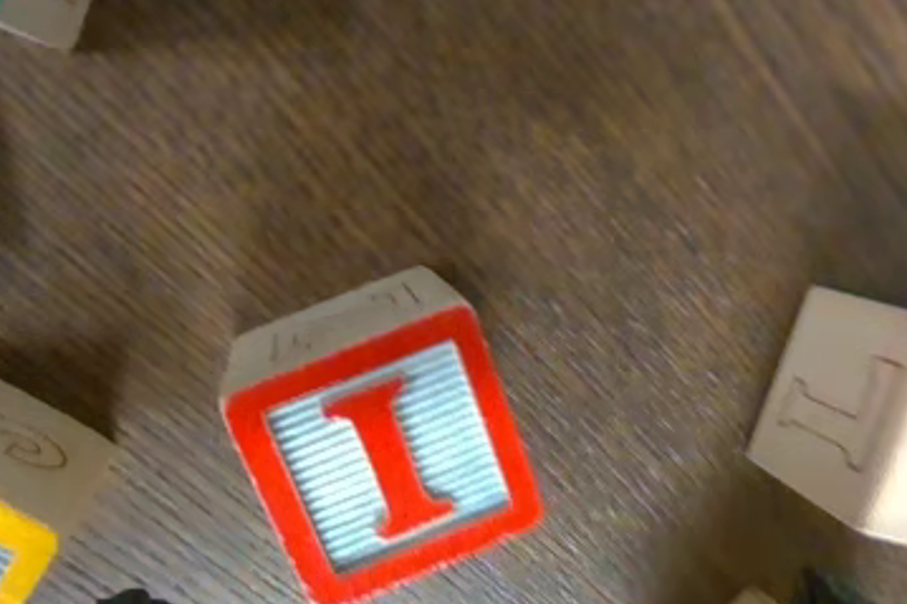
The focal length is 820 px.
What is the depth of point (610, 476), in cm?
13.7
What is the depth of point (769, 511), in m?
0.144
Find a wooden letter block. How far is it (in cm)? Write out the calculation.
Pixel: (365, 408)
Edge pixels: (257, 485), (498, 387)
Size in pixels = sqrt((498 - 257)^2 + (485 - 387)^2) = 260 px
Actual size: about 3.0 cm
Distance = focal length * actual size / size in pixels = 820 * 3.0 / 260 = 9.5 cm
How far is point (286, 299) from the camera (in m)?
0.120
